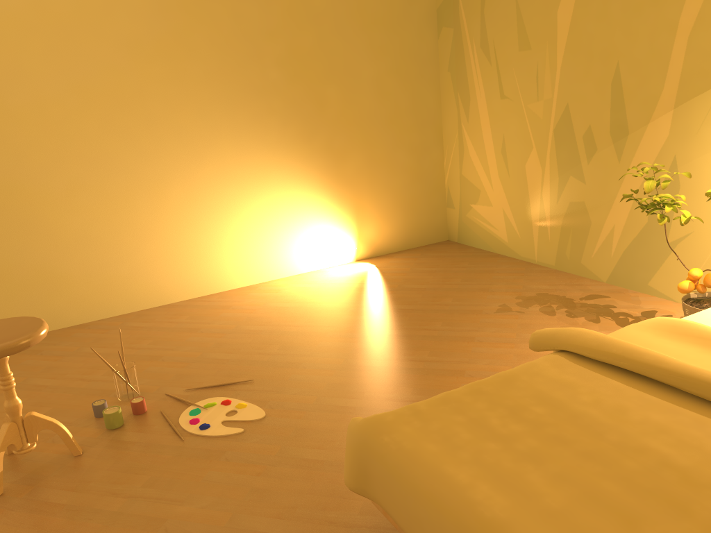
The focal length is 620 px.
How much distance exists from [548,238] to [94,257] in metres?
2.95

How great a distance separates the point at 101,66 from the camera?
12.1 feet

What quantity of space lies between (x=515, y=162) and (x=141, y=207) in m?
2.52

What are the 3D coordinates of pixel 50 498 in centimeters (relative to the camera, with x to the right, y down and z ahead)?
(-106, 81, 214)

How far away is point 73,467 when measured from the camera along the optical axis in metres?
2.32

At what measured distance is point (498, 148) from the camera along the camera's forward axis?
14.3 ft

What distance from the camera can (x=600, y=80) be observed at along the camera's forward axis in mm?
3497

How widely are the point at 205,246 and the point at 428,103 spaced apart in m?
2.04

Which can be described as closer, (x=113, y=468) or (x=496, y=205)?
(x=113, y=468)

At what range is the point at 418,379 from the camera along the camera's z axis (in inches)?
109

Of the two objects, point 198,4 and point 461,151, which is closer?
point 198,4

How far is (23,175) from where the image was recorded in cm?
361

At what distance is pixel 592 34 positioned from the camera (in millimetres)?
3483

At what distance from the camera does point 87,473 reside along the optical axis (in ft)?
7.44

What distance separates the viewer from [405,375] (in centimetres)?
281

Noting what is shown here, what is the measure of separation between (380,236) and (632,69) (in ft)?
7.11

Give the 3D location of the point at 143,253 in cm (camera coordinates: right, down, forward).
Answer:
(-138, -8, 402)

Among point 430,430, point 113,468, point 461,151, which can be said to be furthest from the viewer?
point 461,151

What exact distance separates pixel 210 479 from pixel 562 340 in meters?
1.29

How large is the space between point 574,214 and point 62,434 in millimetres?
3081

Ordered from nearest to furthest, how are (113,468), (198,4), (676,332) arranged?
(676,332), (113,468), (198,4)

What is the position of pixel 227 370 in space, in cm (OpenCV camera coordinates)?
(-63, 51, 303)

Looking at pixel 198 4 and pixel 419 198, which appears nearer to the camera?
pixel 198 4
